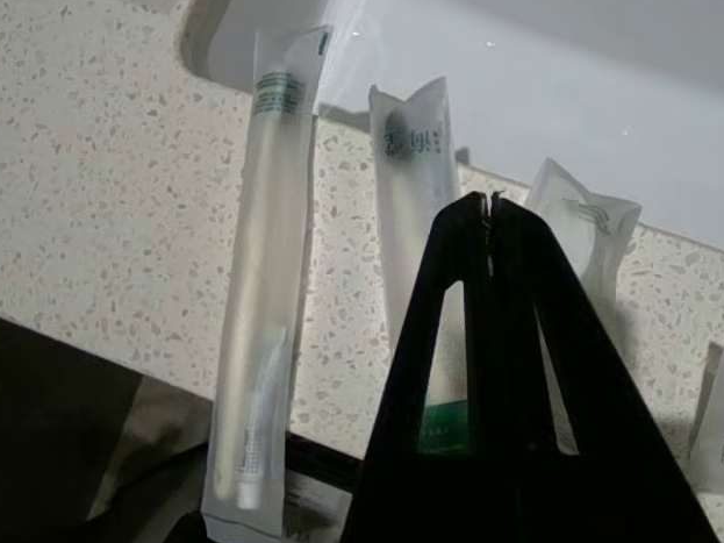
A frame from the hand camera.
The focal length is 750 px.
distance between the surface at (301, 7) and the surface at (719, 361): 30.4 centimetres.
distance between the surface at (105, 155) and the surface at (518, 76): 24.9 centimetres.
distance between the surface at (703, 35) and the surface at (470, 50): 14.7 centimetres.
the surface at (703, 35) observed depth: 44.6 centimetres.
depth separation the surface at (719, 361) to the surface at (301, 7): 17.2 centimetres.
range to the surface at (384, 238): 30.7 centimetres.
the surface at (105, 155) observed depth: 34.5 centimetres.
